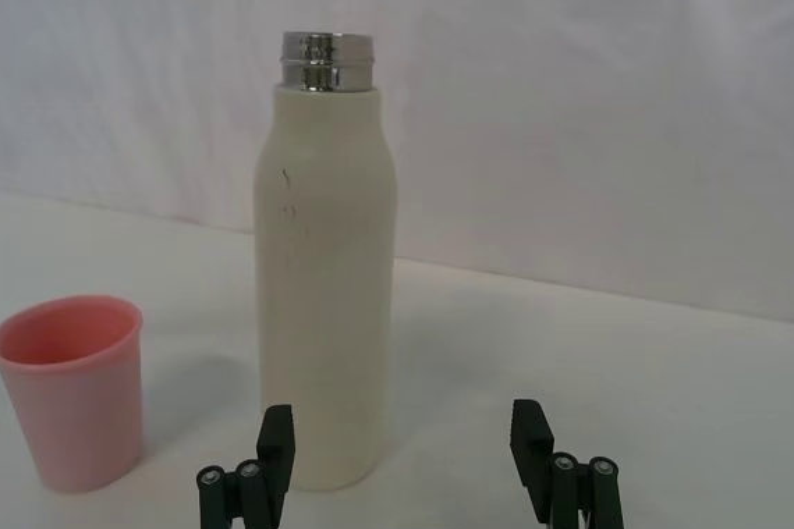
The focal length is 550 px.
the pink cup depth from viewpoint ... 25 centimeters.
